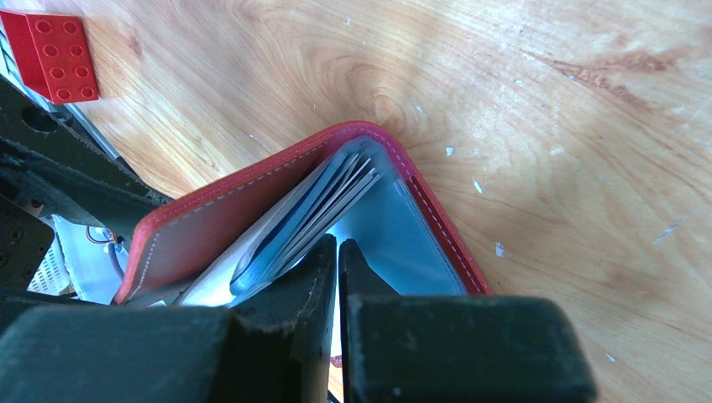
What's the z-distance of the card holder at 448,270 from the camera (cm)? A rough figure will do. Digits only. 12
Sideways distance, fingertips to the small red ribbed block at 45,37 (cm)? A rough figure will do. 22 left
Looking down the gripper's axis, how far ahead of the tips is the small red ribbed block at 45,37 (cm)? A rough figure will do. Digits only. 18
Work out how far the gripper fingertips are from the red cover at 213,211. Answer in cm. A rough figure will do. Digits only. 6
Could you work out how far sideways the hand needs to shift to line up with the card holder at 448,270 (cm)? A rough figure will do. 4 right
